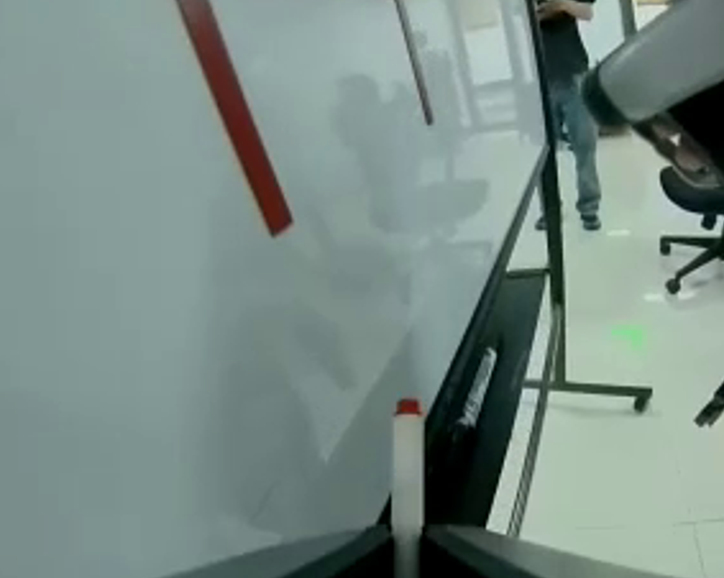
- depth order the spot at (152, 31) vs the spot at (502, 98) - farther: spot at (502, 98)
- farther target (the spot at (387, 52), the spot at (579, 147)): spot at (579, 147)
- further back: the spot at (707, 177) or the spot at (633, 216): spot at (633, 216)
- depth of the spot at (280, 484) (cm): 11.2
- the spot at (387, 52) ↔ the spot at (633, 216) distance (cm): 271.4
- distance from the spot at (579, 147) to the spot at (707, 177) (cm): 240.9
